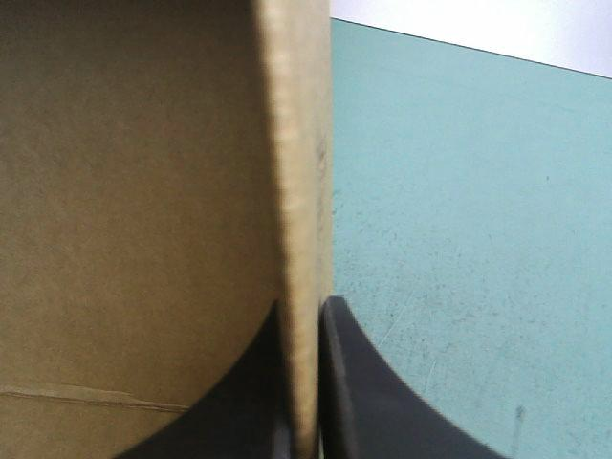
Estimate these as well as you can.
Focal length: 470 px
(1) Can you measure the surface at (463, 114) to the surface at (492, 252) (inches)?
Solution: Roughly 5.9 inches in a straight line.
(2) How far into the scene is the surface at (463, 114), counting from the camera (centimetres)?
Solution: The camera is 48.8 centimetres from the surface at (463, 114).
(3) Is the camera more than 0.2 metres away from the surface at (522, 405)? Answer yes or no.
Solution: yes
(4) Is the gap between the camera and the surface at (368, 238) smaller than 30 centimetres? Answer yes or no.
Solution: no
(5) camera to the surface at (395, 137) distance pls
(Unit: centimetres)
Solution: Around 47.5 centimetres.
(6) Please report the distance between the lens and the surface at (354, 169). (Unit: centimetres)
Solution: Depth: 46.0 centimetres.
